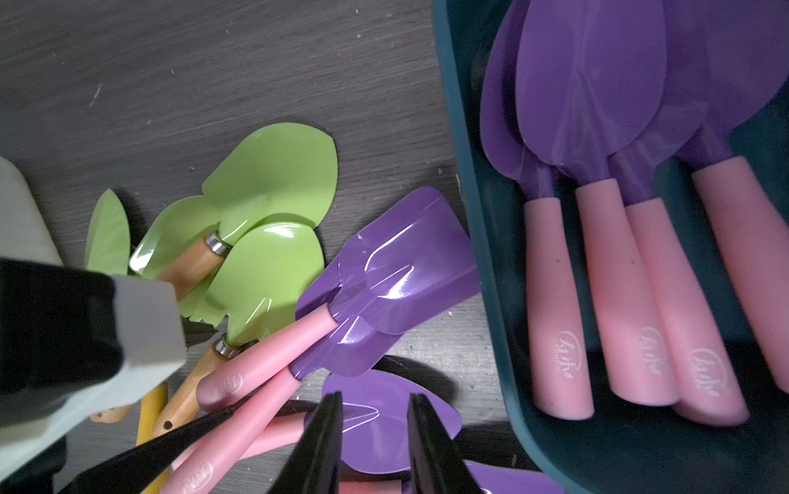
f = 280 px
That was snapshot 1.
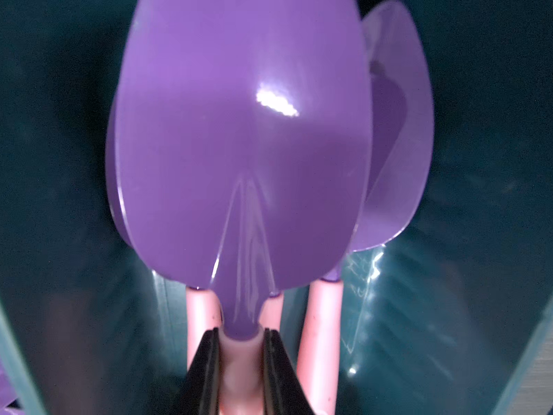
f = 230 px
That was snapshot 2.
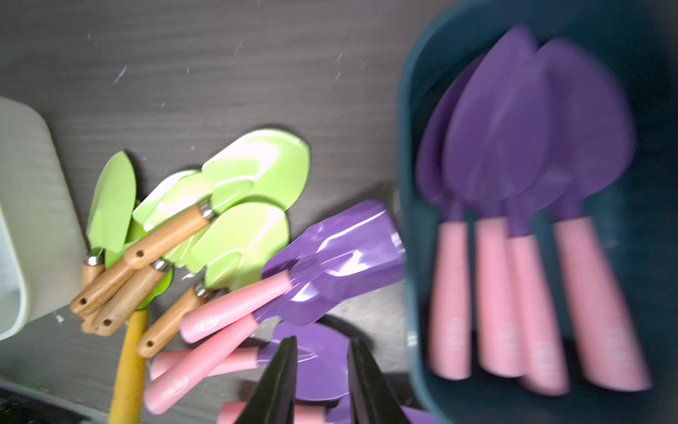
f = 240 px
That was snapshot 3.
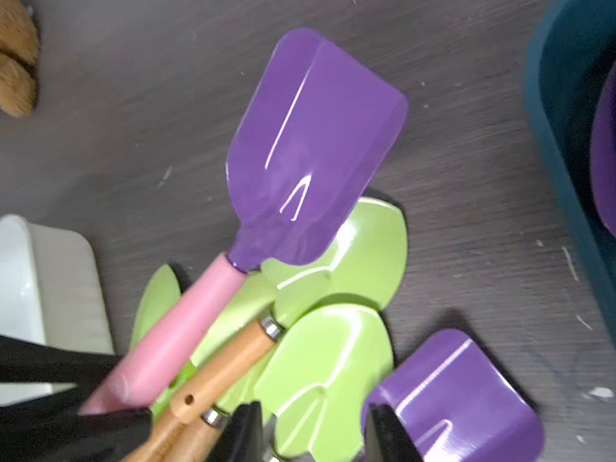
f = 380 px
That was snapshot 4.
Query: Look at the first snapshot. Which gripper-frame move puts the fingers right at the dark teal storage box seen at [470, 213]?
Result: 36 mm to the right / 50 mm up / 44 mm forward.
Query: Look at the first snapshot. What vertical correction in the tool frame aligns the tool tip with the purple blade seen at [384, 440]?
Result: 109 mm down.
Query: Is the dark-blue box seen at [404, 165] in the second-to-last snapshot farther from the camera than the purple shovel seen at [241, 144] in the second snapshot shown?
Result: Yes.
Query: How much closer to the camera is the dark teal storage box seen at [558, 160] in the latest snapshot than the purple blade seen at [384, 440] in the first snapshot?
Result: 55 mm.
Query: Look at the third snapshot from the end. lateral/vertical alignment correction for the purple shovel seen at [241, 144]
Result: 2 mm to the left / 74 mm up.
